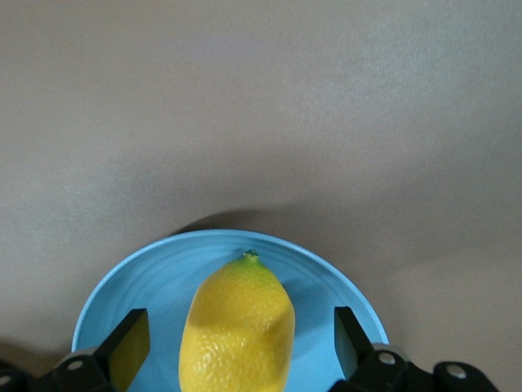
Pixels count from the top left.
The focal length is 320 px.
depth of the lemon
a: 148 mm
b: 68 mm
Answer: a
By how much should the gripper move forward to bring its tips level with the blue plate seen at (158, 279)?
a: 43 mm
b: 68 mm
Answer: a
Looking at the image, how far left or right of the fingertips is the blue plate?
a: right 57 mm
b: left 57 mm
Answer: b
